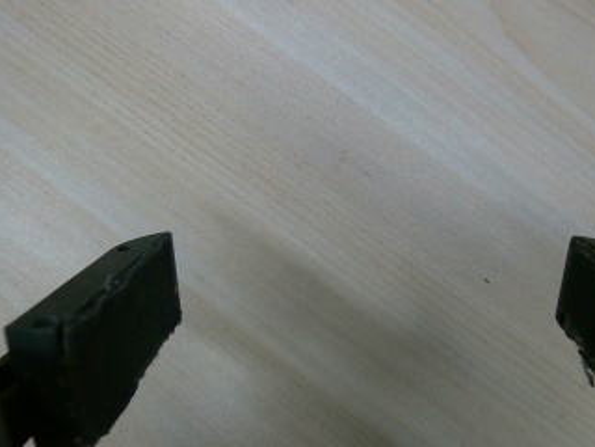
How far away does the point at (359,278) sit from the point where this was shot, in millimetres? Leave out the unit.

129

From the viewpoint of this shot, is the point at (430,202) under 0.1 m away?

no

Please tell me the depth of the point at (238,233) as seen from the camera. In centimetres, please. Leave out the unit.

13

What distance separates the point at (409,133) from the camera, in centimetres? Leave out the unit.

13

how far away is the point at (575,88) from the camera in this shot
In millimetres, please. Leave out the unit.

134

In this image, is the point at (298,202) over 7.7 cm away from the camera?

yes

